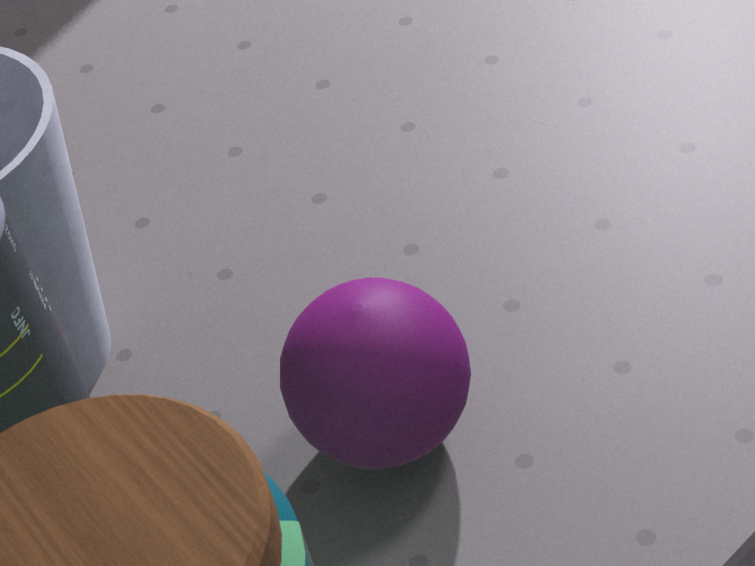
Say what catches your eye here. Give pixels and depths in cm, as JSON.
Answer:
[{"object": "ball", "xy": [374, 373], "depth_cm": 48.9}]

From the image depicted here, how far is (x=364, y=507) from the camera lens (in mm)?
519

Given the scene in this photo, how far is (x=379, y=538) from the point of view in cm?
50.9

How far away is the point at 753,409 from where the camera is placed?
1.700 ft

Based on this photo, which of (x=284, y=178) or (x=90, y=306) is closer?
(x=90, y=306)

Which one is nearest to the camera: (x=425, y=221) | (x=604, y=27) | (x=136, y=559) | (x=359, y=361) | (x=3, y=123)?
(x=136, y=559)

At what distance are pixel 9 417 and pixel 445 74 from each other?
0.262 metres

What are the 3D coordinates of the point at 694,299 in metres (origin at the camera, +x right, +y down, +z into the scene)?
(0.101, 0.005, 0.554)

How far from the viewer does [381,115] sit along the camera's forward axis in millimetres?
647

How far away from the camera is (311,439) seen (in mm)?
506

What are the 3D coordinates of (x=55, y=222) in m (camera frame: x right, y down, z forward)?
(-0.097, -0.018, 0.524)

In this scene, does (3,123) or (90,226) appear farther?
(90,226)

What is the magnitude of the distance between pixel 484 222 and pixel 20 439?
0.256 m

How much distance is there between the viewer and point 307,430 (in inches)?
19.83

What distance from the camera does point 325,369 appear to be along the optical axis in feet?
1.615

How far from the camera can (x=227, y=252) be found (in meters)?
0.609

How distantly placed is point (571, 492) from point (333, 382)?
0.078 metres

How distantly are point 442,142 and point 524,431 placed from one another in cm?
14.2
